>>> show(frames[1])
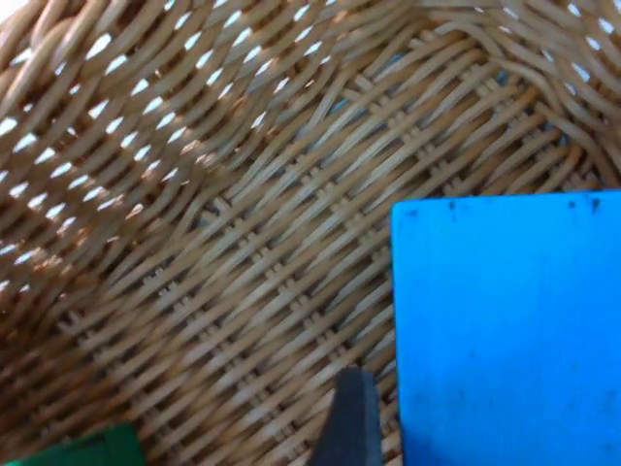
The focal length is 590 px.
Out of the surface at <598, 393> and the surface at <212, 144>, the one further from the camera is the surface at <212, 144>.
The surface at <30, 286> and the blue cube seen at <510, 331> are 15.5 cm apart.
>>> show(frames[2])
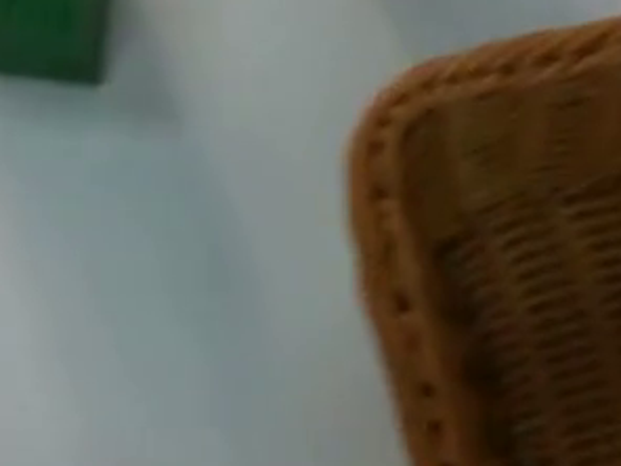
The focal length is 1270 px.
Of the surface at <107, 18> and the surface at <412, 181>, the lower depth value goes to the surface at <412, 181>.
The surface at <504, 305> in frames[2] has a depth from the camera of 38.6 cm.
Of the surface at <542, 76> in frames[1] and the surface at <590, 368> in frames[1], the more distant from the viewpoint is the surface at <542, 76> in frames[1].
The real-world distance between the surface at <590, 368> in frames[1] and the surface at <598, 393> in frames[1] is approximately 0.4 cm.
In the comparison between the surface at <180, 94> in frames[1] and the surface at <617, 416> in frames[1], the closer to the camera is the surface at <617, 416> in frames[1].
